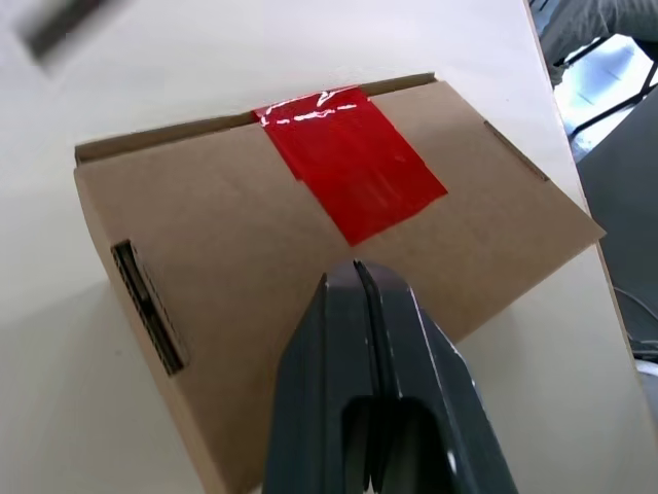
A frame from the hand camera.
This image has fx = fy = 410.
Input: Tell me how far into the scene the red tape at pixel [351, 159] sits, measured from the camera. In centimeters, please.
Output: 13.4 cm, roughly.
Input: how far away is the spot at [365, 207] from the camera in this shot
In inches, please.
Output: Roughly 4.9 in.
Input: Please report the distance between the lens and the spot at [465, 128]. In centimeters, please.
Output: Somewhere near 16.1 cm.
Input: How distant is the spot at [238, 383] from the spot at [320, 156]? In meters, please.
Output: It comes to 0.076 m.
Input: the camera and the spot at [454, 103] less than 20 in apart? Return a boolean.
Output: True
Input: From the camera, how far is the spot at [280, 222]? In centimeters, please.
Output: Its depth is about 11.0 cm.
